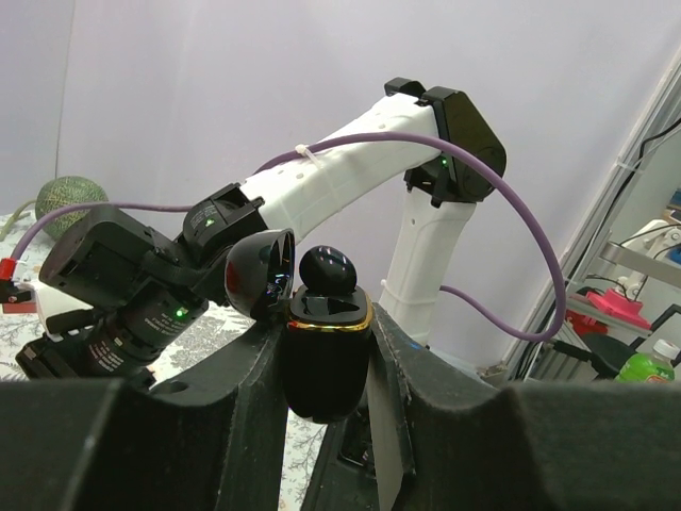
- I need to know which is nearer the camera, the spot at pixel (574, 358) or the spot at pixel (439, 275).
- the spot at pixel (439, 275)
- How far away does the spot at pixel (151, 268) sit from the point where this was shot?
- 31.3 cm
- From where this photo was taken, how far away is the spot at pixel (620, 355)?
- 165.5 cm
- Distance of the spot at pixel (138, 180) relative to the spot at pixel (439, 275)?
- 68.6 cm
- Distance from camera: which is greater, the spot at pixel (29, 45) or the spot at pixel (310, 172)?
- the spot at pixel (29, 45)
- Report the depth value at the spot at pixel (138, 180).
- 87.4 cm
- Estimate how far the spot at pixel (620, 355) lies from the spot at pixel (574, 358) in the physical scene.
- 83.5 cm
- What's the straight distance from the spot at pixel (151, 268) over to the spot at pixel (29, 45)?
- 71.8 cm
